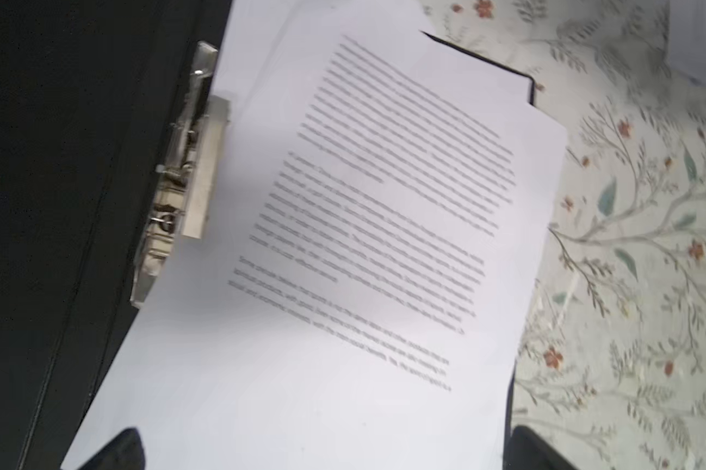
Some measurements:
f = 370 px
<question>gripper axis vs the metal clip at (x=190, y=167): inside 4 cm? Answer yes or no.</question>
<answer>No</answer>
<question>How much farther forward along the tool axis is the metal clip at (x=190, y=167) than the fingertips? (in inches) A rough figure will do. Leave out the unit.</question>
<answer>5</answer>
